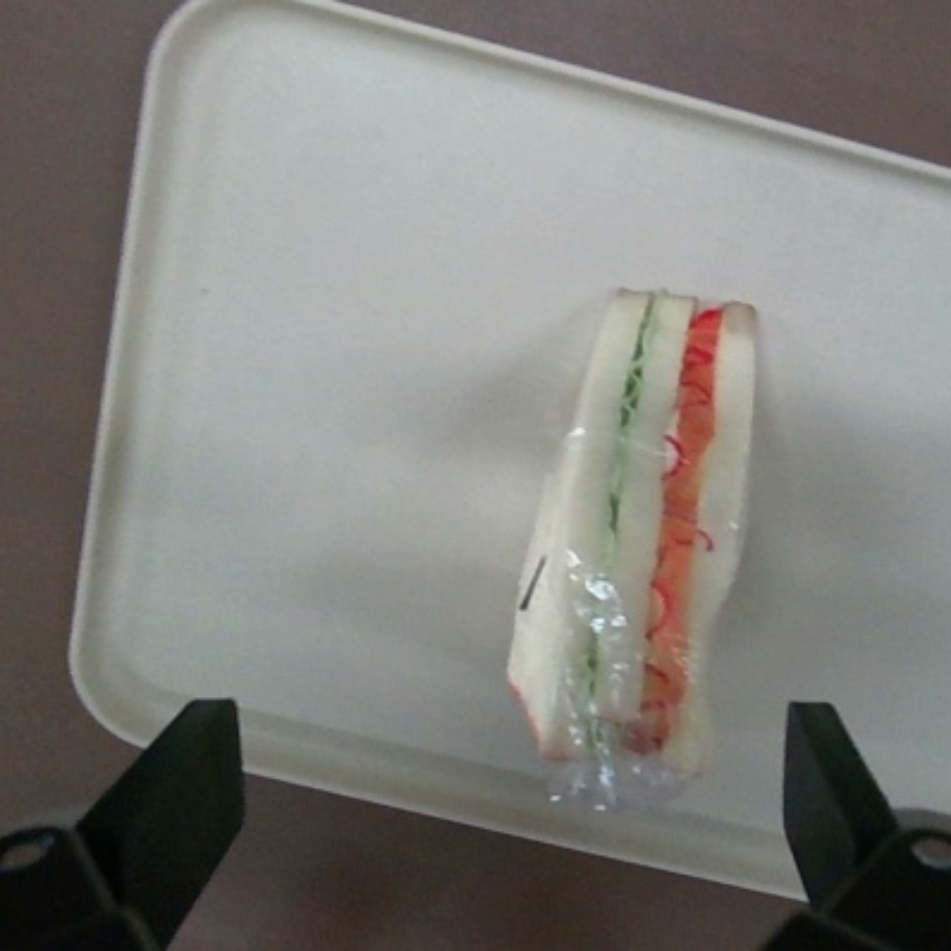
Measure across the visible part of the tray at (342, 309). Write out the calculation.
Real size ≈ 27.1 cm
Edge pixels: (557, 845), (753, 119)
Apparent size = √((753 − 557)² + (845 − 119)²) = 752 px
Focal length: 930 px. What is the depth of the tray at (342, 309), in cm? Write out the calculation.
Distance = focal length × real size ÷ apparent size = 930 × 27.1 ÷ 752 = 33.5 cm
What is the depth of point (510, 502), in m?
0.320
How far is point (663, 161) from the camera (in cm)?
29.3
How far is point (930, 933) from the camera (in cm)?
9.1
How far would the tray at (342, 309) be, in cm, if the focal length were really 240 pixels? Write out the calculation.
Distance = focal length × real size ÷ apparent size = 240 × 27.1 ÷ 752 = 8.6 cm
